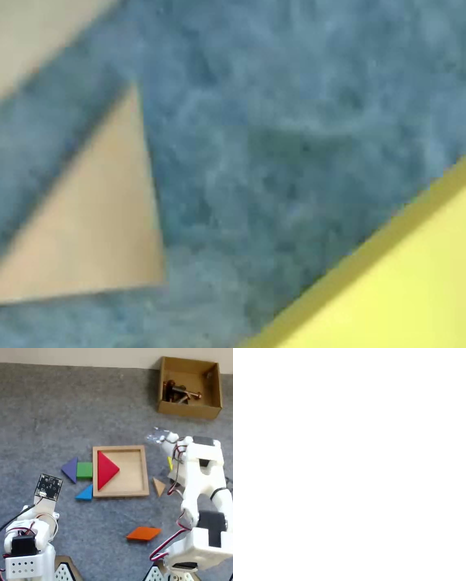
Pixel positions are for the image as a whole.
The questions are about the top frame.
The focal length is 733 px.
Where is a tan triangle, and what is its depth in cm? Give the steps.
Pixel: (80, 231)
Edges: (50, 193), (164, 277)
Size in pixels = √((164 - 50)² + (277 - 193)²) = 142 px
Physical size ≈ 2.4 cm
Depth = focal length × physical size / size in pixels = 733 × 2.4 / 142 = 12.4 cm
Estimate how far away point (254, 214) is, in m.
0.13
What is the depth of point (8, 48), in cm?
11.3
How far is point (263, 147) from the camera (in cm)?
12.9
